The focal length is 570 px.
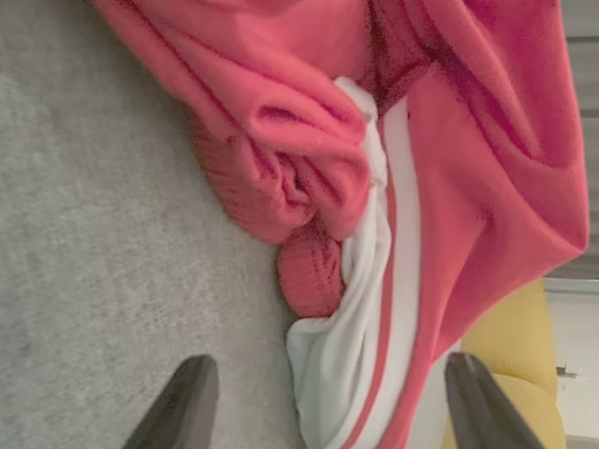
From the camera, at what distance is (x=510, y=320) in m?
2.037

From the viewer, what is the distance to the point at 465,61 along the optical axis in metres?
0.182

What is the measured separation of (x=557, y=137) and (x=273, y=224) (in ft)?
0.302

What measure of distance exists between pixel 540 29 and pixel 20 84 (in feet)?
0.511

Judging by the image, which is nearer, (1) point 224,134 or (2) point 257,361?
(1) point 224,134

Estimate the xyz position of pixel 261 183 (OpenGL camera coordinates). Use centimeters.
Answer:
(-0.9, 1.0, -14.4)

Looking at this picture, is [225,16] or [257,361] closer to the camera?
[225,16]

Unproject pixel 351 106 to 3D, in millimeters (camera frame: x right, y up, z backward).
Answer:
(14, 31, -160)

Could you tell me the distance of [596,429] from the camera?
1863mm

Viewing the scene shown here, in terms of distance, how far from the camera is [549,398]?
5.285 ft

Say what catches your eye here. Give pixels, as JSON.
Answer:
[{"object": "striped band", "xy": [379, 373]}]

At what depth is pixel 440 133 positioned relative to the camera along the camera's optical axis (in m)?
0.188

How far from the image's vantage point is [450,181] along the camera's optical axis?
0.186m

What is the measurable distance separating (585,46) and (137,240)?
3665 millimetres

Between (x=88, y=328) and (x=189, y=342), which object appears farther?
(x=189, y=342)

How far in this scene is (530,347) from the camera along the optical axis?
1.848 metres

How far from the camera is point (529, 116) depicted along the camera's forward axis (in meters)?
0.187

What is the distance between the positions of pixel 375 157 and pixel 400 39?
4.7 centimetres
